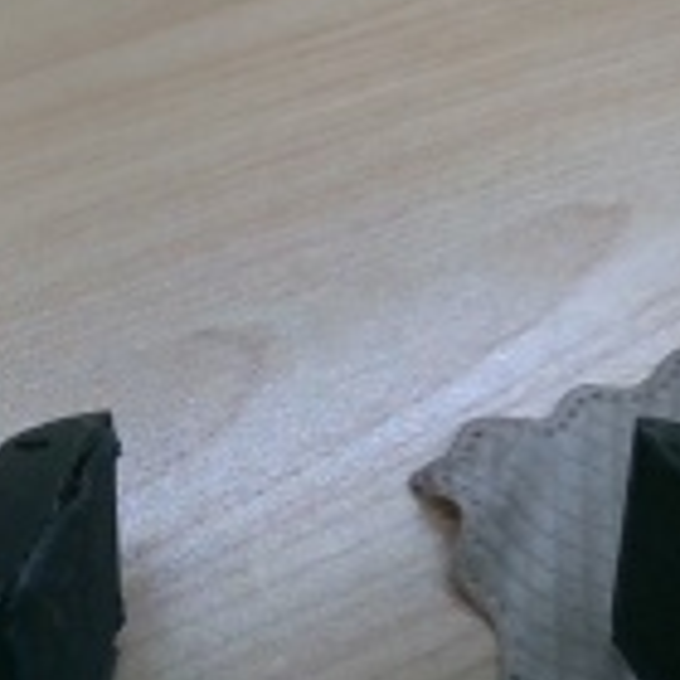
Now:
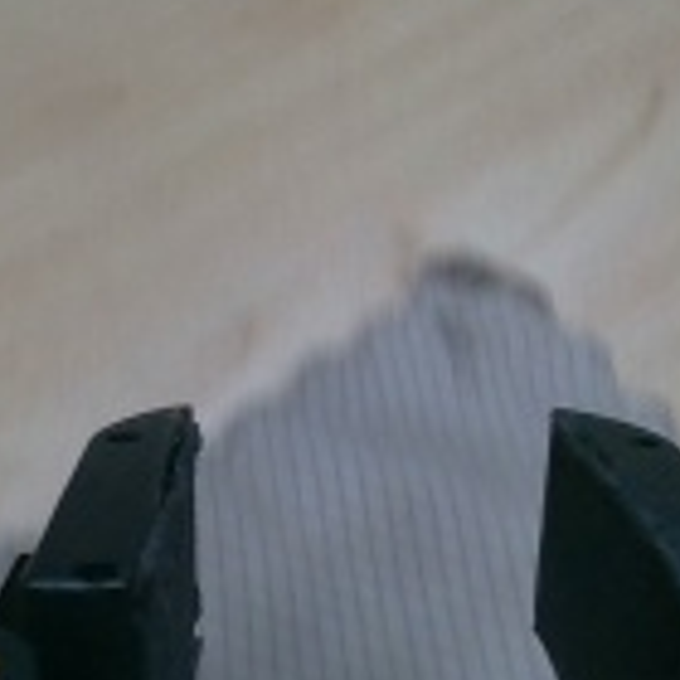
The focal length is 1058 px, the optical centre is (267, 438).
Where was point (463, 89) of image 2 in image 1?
out of view
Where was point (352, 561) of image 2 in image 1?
out of view
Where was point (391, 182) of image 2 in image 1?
out of view
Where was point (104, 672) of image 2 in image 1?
on the gripper
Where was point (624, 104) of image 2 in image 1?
out of view
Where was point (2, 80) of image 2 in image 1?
out of view
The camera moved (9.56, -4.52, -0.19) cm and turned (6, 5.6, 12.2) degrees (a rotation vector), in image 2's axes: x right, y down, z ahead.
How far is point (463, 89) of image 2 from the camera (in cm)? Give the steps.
Same point in image 1: out of view, so can't triangulate
Depth by eye ≈ 20.1 cm
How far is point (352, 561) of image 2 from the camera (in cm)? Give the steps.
Same point in image 1: out of view, so can't triangulate
Depth by eye ≈ 15.1 cm
